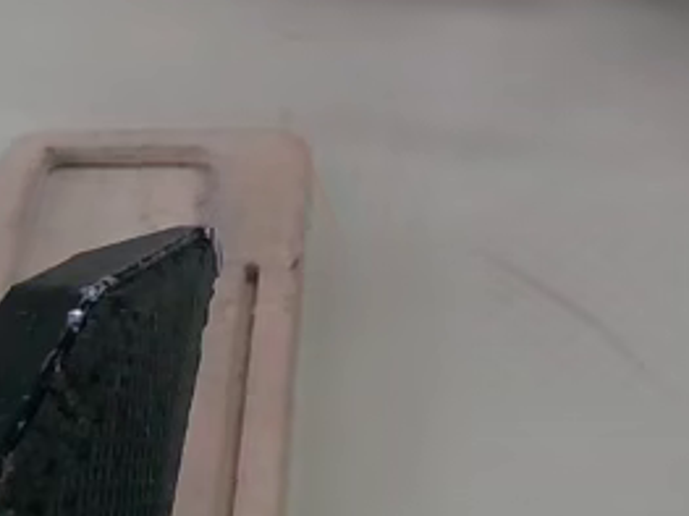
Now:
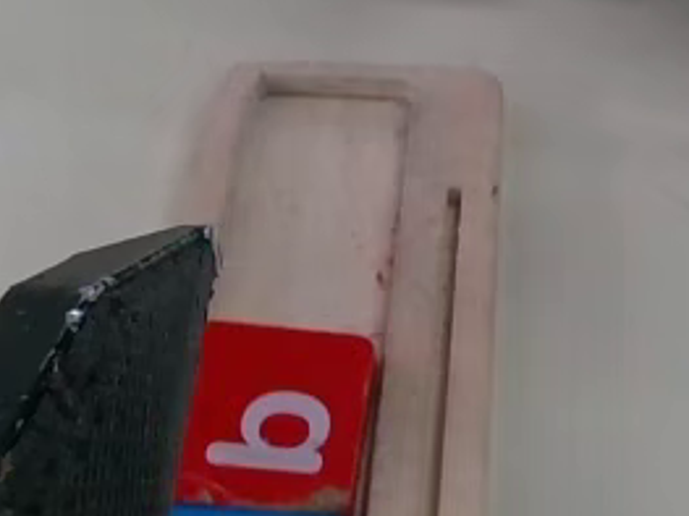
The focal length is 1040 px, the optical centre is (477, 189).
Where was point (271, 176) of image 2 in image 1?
[53, 259]
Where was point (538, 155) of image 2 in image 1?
[347, 221]
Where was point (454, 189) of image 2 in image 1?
[252, 265]
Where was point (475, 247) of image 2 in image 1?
[273, 328]
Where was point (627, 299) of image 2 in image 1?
[437, 376]
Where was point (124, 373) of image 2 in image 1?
on the gripper
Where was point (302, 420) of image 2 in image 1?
out of view
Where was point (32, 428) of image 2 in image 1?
on the gripper
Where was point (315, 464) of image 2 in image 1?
out of view
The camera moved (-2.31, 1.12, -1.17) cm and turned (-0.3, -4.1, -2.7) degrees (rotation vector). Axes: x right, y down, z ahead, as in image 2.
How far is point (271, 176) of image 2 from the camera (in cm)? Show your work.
In image 1: (53, 259)
Lens distortion: small
With the camera's turn undone = (53, 259) rotated by (0.3, 4.1, 2.7) degrees = (135, 234)
Parallax in x = 135 - 271 = -136 px
Pixels from centre = 135 - 477 = -342 px
Depth = (focal length * move right - pixels from centre * move ahead) / parallax = (1040 * (-2.31) - (-342) * (-1.17)) / (-136) = (-2402.4 - 400.14) / (-136) = -2802.54 / (-136) = 20.6 cm
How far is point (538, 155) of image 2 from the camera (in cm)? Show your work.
In image 1: (347, 221)
Lens distortion: small
With the camera's turn undone = (347, 221) rotated by (0.3, 4.1, 2.7) degrees = (421, 211)
Parallax in x = 421 - 538 = -117 px
Pixels from centre = 421 - 477 = -56 px
Depth = (focal length * move right - pixels from centre * move ahead) / parallax = (1040 * (-2.31) - (-56) * (-1.17)) / (-117) = (-2402.4 - 65.52) / (-117) = -2467.92 / (-117) = 21.1 cm
